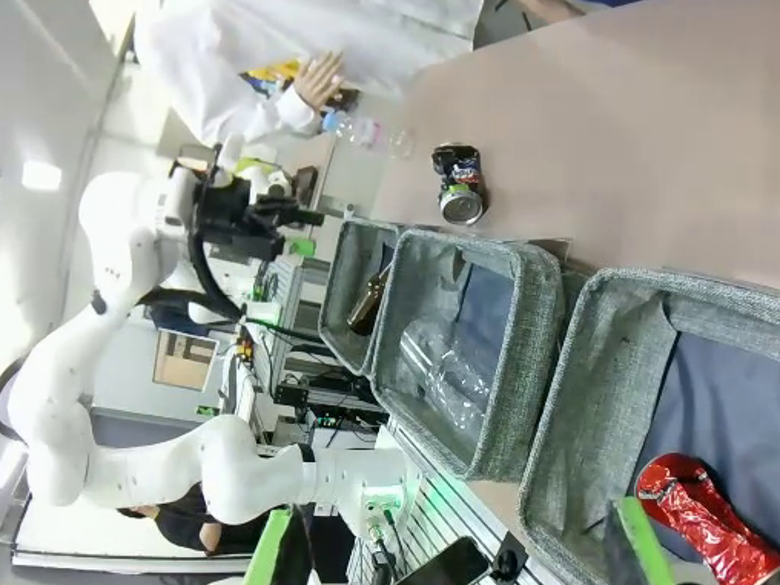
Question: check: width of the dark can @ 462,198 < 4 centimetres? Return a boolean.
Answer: False

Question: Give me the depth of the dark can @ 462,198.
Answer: Approx. 705 millimetres

